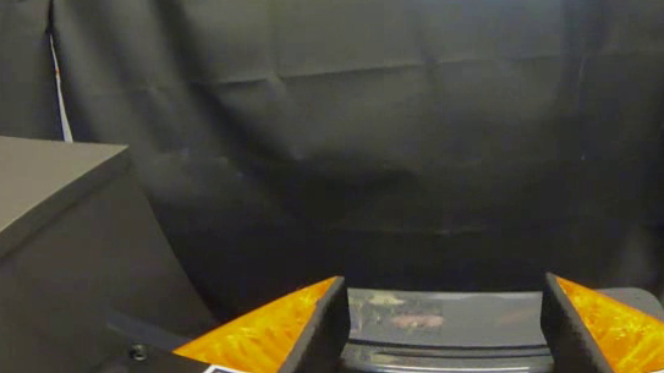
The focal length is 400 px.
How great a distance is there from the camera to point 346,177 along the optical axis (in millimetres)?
837

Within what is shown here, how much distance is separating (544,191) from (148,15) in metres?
0.987

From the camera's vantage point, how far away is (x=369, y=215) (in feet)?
2.836

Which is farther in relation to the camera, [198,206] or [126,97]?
[198,206]

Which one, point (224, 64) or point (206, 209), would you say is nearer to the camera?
point (224, 64)

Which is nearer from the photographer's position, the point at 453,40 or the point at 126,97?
the point at 453,40

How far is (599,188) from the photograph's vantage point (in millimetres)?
730

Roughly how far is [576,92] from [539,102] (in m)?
0.081

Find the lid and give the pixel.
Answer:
(443, 356)

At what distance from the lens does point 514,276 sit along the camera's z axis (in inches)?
33.42

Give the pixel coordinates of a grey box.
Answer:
(3, 221)

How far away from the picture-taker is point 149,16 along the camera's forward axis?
77.2cm

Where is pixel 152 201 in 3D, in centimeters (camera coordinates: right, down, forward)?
(-47.1, 5.9, 96.4)

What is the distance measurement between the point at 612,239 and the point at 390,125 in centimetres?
61.6

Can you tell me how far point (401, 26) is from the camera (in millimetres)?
689

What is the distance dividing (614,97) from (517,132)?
22.7cm

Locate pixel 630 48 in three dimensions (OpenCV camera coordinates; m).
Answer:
(0.576, -0.304, 0.580)

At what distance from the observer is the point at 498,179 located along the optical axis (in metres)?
0.759

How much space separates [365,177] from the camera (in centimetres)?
82.6
